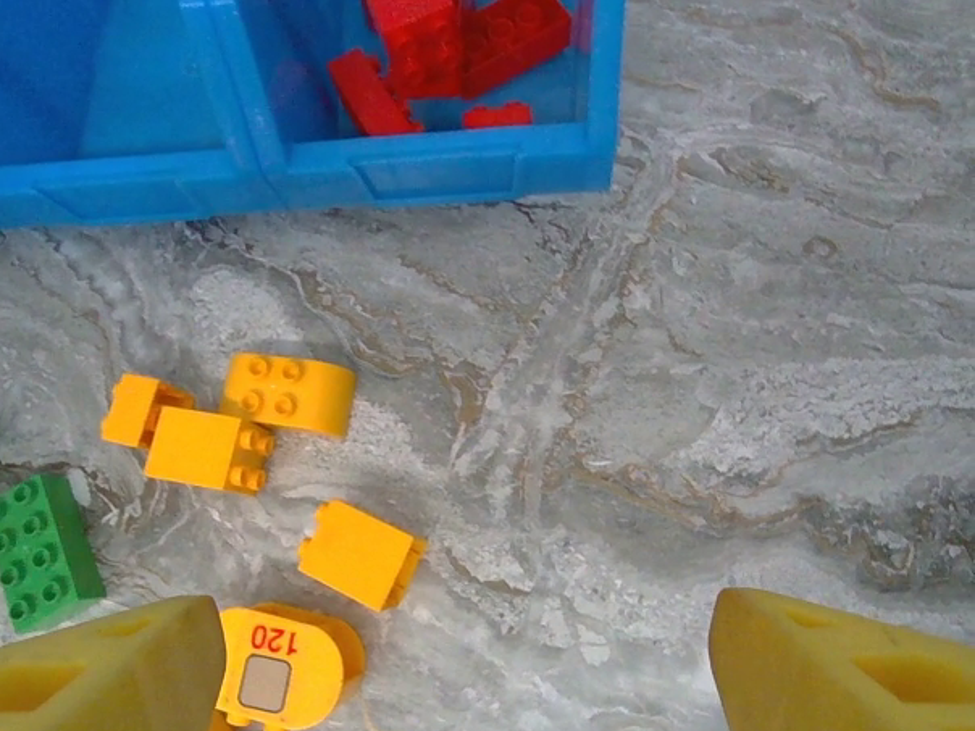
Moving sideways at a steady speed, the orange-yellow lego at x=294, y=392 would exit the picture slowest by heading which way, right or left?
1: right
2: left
1

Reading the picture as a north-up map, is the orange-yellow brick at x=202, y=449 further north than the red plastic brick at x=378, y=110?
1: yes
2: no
2

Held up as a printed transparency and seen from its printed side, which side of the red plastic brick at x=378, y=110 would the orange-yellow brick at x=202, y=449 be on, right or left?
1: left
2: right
1

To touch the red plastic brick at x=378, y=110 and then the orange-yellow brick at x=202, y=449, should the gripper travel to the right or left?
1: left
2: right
1

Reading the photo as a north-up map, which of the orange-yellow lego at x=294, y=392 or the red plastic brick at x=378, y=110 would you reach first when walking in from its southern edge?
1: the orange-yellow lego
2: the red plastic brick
1

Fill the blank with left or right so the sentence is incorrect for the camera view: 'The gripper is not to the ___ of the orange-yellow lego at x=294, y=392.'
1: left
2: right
2

